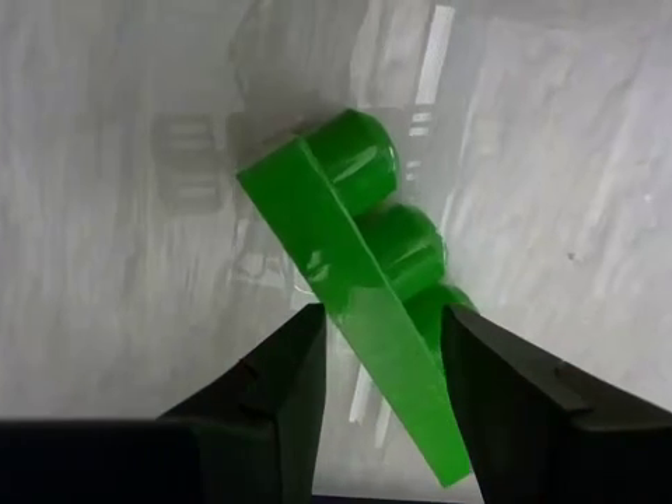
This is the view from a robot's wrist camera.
Between the point at x=146, y=430 and the white table seen at x=53, y=167, the one more in the foreground is the point at x=146, y=430.
The camera sees the long green block seen at x=363, y=308 at a depth of 127 mm.
A string stretched from the long green block seen at x=363, y=308 to the white table seen at x=53, y=167 would measure 104 mm.
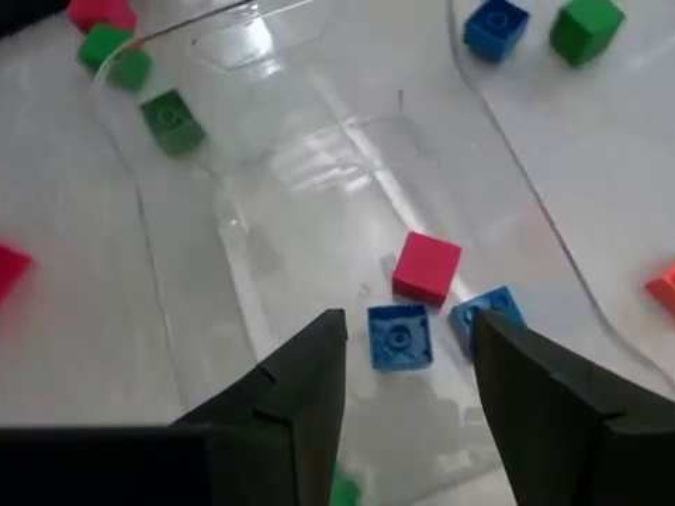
Between the point at x=558, y=78 and the red cube seen at x=428, y=264, the one more in the foreground is the red cube seen at x=428, y=264.
The camera sees the point at x=27, y=148 at a depth of 335 mm.
A string stretched from the point at x=56, y=301 to the red cube seen at x=428, y=264 would measure 230 mm.
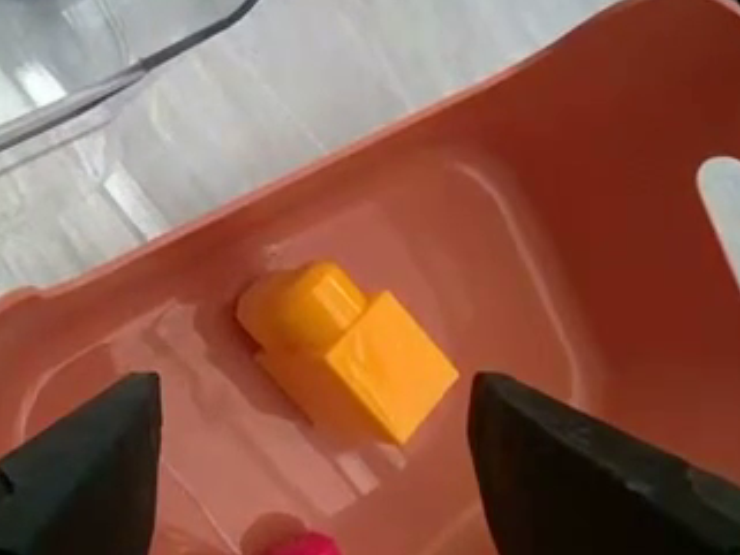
Between the point at x=404, y=219 and the yellow block seen at x=349, y=353, the one more in the foreground is the yellow block seen at x=349, y=353.
The camera sees the orange bin seen at x=605, y=210 at a depth of 321 mm.
A string stretched from the point at x=565, y=452 to the yellow block seen at x=349, y=353 would measure 154 mm.
